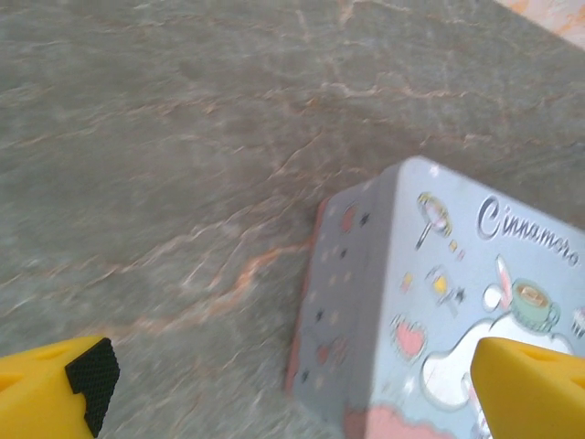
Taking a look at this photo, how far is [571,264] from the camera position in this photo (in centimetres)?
19.6

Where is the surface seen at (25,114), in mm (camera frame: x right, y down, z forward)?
(-121, -49, 164)

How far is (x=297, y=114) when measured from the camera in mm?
226

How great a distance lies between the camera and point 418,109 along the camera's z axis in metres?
0.274

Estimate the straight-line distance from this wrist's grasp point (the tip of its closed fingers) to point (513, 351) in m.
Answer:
0.052

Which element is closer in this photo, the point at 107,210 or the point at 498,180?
the point at 107,210

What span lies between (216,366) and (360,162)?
0.504 feet

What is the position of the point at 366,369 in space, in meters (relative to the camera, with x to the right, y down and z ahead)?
(0.030, 0.056, 0.135)

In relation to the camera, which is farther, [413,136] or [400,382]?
[413,136]

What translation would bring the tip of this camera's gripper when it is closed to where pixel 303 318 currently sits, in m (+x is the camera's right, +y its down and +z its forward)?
(0.008, 0.019, 0.105)

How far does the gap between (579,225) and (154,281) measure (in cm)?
38.4

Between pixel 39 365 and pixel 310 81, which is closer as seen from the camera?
pixel 39 365

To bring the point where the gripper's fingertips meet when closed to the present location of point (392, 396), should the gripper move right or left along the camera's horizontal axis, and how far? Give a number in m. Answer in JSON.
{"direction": "right", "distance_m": 0.038}

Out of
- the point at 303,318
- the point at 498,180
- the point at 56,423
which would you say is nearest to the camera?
the point at 56,423

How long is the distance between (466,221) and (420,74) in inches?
6.52

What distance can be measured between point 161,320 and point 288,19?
0.201 metres

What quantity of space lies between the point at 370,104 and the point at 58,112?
7.49 inches

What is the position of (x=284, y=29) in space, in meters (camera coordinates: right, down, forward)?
(-0.002, -0.124, 0.233)

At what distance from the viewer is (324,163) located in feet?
0.753

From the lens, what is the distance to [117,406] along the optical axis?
0.161 meters

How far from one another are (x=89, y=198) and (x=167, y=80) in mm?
76

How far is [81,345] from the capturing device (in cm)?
8.3

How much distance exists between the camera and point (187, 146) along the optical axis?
194mm

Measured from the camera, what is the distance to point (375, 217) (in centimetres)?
16.2

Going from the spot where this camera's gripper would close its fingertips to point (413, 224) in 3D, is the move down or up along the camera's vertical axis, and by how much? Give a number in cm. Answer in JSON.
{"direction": "up", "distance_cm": 3.3}

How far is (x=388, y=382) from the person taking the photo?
0.439 feet

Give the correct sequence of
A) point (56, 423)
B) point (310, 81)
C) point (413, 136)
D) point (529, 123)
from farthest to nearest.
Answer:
1. point (529, 123)
2. point (413, 136)
3. point (310, 81)
4. point (56, 423)
